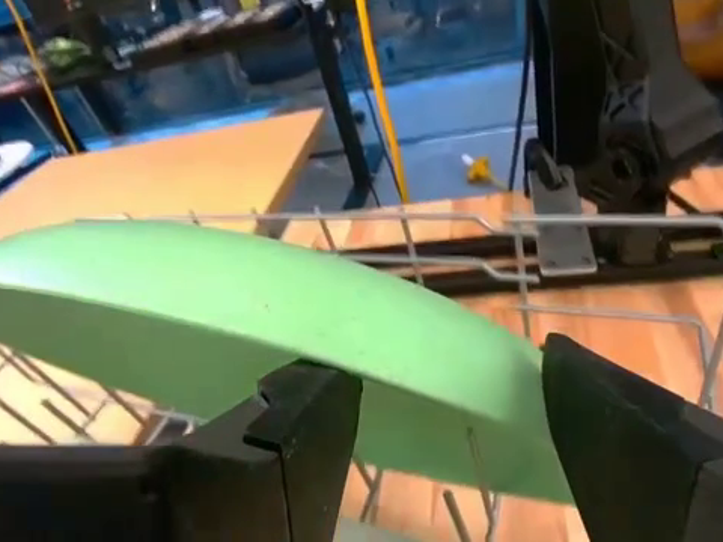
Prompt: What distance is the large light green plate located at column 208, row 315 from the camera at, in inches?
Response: 3.5 inches

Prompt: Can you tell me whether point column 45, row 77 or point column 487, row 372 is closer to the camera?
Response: Point column 487, row 372

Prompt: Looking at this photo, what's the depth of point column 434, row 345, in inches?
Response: 3.7 inches

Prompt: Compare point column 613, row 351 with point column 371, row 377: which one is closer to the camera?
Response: Point column 371, row 377

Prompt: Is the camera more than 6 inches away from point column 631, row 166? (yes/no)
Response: Yes

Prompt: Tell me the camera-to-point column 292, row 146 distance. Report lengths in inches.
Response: 35.9 inches

